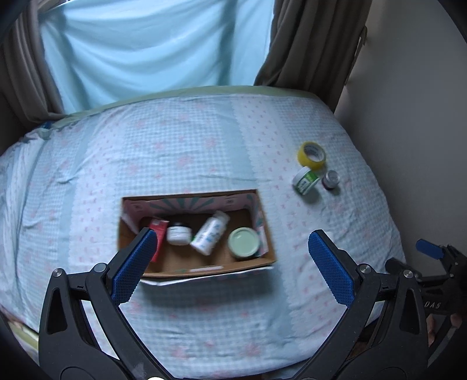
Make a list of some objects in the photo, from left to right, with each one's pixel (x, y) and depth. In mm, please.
1. small white jar: [177, 233], 357 mm
2. white bottle: [204, 241], 362 mm
3. light green lidded jar: [243, 243], 375 mm
4. cardboard box: [244, 208], 451 mm
5. green and white container: [306, 179], 456 mm
6. yellow tape roll: [310, 154], 575 mm

